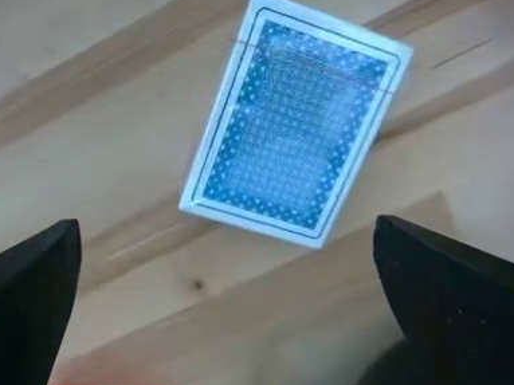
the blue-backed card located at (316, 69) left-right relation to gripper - right
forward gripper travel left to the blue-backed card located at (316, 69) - 7.6 cm
